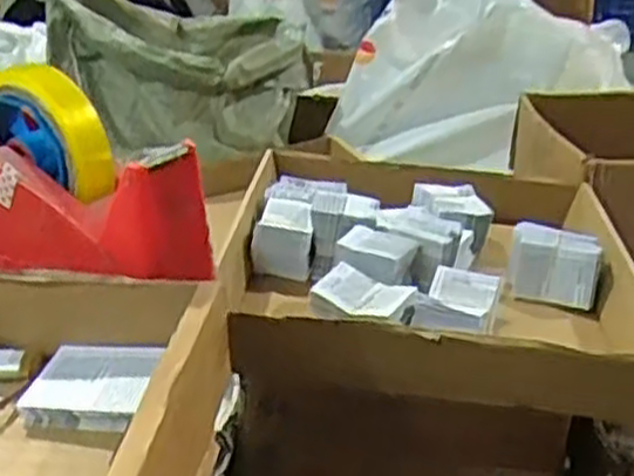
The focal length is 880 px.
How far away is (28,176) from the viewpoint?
0.464 meters

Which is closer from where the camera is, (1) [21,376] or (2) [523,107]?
(1) [21,376]

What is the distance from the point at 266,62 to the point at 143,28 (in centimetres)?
28.7

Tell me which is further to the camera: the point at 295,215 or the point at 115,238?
the point at 295,215

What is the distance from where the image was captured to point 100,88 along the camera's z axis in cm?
136.1

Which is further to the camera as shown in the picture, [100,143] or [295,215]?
[295,215]

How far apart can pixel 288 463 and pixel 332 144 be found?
0.597 metres

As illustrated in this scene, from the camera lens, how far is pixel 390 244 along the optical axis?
0.762m

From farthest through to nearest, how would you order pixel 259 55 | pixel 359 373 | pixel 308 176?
pixel 259 55, pixel 308 176, pixel 359 373

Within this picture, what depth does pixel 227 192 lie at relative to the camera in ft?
4.216

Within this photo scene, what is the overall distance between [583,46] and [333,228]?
2.922ft

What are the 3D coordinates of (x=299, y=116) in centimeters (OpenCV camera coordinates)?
(-3.5, -24.3, 176.4)

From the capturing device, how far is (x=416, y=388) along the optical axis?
0.674 metres

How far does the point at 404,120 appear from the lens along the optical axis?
1.565 metres

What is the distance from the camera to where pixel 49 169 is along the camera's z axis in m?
0.478

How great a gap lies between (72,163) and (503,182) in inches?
25.89

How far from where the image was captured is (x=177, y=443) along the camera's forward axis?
13.96 inches

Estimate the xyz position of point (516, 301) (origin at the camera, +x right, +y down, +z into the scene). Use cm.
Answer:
(19.0, 6.1, 84.6)

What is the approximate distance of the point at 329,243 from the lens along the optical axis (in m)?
0.819

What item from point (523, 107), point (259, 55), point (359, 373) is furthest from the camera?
point (259, 55)

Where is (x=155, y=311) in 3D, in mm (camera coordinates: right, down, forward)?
(-80, 36, 435)

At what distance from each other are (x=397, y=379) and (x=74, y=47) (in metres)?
0.900

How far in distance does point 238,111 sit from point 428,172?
46.3 centimetres
